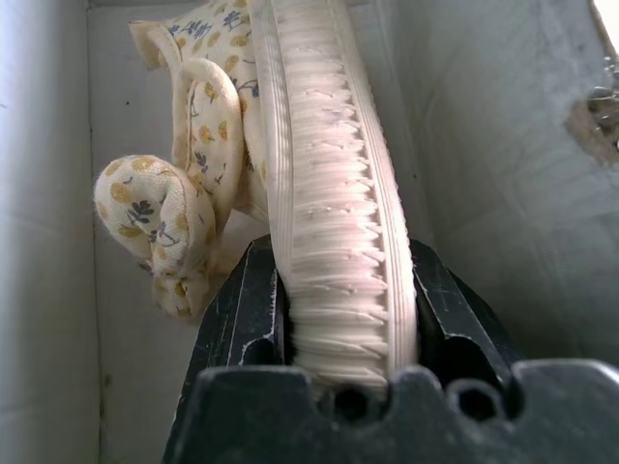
How far off is the spot at pixel x=537, y=103 from the spot at pixel x=137, y=202? In metres, please. A rough figure will do. Format: JSON
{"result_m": 0.08}
what is distance of the spot at pixel x=537, y=103 to the camera
In metres, please. A rough figure will do. Format: JSON
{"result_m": 0.07}
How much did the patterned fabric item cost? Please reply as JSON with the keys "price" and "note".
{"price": null, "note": "The photo can't tell me what it cost."}
Is the spot at pixel x=245, y=298 less than 0.11 metres away from where the picture was taken? Format: JSON
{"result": true}
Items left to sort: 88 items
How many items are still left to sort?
There are 88 items left to sort.
Find the distance between the point at x=329, y=193 and the camera. In metres, please. A rough figure will do. Format: JSON
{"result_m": 0.06}
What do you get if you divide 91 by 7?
13
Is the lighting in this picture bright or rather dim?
Rather dim
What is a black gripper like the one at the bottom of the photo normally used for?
Grasping and holding things
